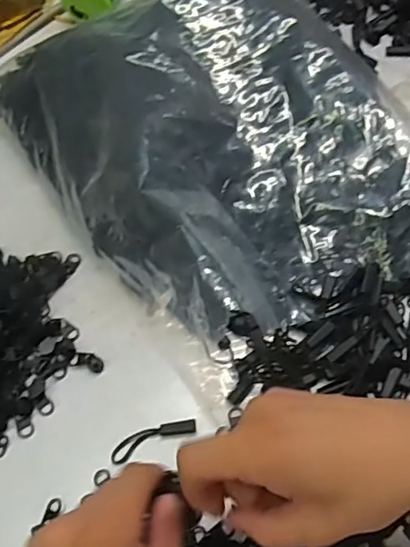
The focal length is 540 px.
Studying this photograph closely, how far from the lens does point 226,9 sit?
0.447 meters

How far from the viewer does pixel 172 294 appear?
1.326ft

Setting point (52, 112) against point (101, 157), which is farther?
point (52, 112)

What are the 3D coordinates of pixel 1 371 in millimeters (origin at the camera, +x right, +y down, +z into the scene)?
(-138, 67, 376)

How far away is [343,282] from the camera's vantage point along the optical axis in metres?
0.383

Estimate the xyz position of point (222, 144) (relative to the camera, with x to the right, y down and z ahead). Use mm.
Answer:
(14, -97, 410)

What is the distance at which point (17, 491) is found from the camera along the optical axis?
1.151 ft

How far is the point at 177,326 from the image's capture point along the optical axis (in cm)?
39.1

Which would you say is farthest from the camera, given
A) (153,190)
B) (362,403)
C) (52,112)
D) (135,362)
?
(52,112)

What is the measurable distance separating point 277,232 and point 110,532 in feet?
0.776

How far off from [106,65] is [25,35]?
19.5 cm

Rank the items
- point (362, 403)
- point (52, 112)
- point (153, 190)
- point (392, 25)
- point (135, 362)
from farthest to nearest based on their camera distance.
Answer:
point (392, 25), point (52, 112), point (135, 362), point (153, 190), point (362, 403)

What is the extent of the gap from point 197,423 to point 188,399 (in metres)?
0.018

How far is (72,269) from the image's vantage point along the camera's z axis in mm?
423

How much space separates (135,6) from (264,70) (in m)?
0.123

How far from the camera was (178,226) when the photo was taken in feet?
1.084

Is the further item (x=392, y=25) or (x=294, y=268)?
(x=392, y=25)

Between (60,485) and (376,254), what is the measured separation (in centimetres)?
26.9

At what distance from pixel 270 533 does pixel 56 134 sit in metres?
0.324

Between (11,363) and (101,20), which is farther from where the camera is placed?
(101,20)

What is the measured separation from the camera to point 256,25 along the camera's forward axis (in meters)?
0.446

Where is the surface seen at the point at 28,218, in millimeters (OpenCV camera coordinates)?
(-142, -45, 449)

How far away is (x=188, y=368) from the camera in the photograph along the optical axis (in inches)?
14.77
